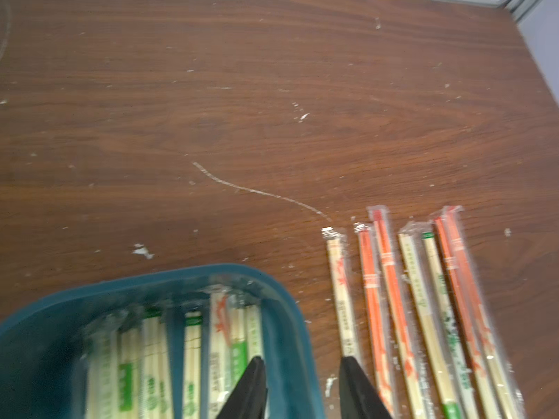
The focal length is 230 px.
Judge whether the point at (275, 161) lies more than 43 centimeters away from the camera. No
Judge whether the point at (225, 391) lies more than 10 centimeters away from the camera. Yes
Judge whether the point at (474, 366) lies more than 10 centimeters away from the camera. Yes
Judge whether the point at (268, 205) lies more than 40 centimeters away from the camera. No
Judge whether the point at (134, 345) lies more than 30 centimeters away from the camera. No
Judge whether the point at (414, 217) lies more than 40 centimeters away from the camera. No
